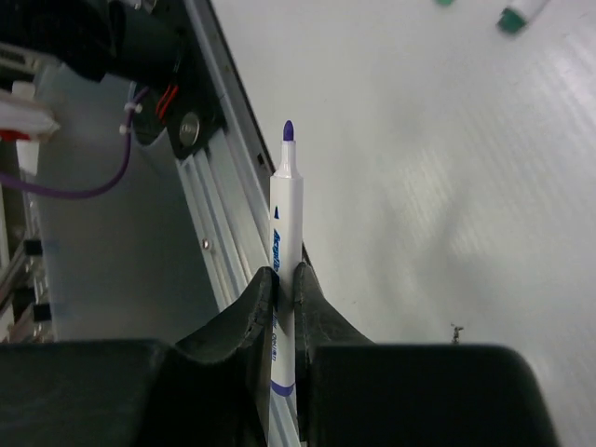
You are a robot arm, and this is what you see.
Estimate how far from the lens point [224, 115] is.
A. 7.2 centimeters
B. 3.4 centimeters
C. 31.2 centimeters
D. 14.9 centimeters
C
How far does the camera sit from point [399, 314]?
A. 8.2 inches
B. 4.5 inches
A
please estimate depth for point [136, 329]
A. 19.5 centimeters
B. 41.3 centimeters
B
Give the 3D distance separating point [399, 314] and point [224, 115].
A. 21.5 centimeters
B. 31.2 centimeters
A
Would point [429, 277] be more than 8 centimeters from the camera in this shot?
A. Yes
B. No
A
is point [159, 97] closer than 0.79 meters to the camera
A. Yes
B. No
A
